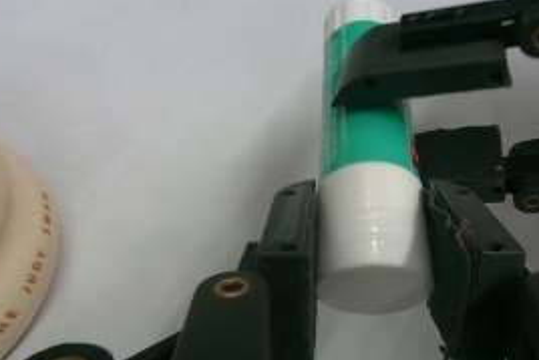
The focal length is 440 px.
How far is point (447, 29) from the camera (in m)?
0.097
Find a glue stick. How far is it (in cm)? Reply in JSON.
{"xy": [375, 280], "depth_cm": 8.0}
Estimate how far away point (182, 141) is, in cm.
19.2
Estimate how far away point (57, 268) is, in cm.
16.2
